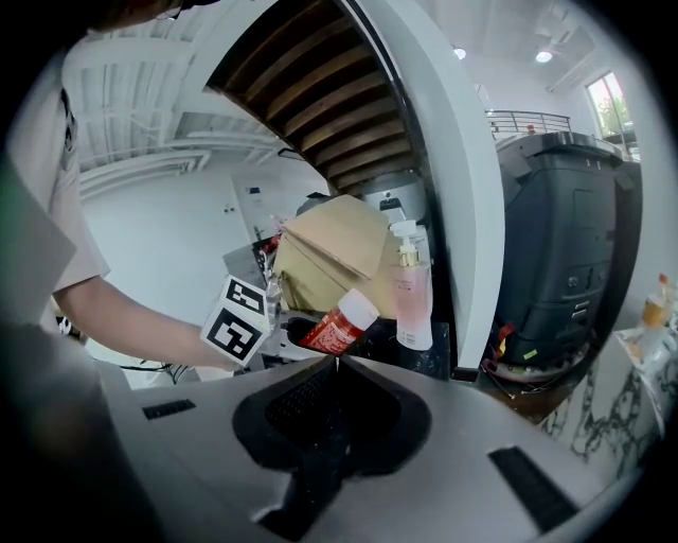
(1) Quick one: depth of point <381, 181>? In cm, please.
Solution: That's 116.7 cm.
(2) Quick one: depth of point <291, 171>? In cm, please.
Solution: That's 310.7 cm.
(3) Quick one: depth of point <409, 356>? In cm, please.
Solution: That's 29.2 cm.
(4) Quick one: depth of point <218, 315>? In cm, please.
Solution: That's 14.3 cm.
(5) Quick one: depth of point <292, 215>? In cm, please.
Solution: That's 320.6 cm.
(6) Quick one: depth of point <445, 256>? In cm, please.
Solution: That's 138.0 cm.
